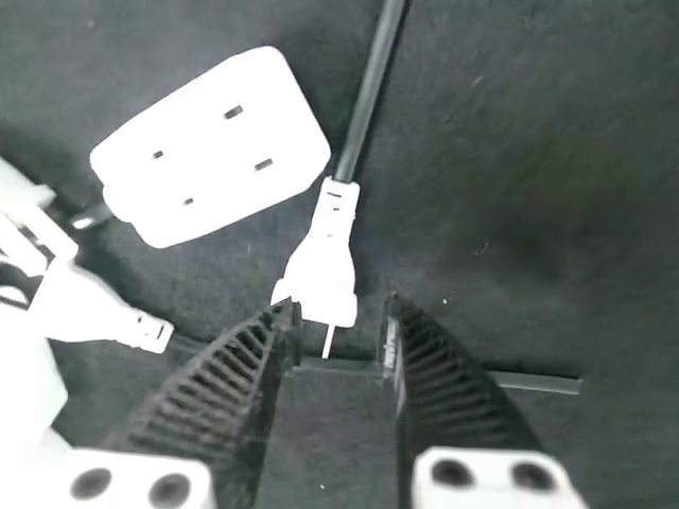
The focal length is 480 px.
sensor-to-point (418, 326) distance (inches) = 4.6
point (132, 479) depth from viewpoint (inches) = 2.9
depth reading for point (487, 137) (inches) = 4.8
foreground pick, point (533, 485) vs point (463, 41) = point (533, 485)
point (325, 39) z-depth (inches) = 4.5
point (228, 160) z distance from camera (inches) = 4.4
